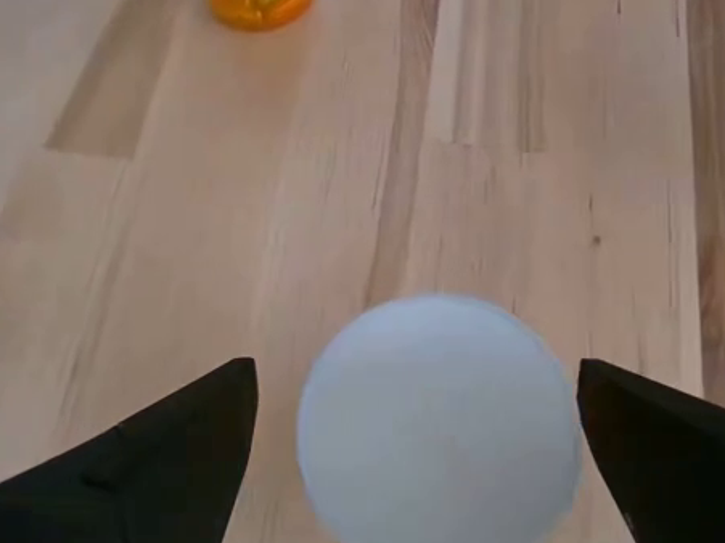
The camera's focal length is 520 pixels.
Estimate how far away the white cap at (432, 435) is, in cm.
8.2
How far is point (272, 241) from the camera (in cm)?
16.3
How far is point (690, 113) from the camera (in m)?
0.173
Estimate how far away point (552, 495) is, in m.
0.078
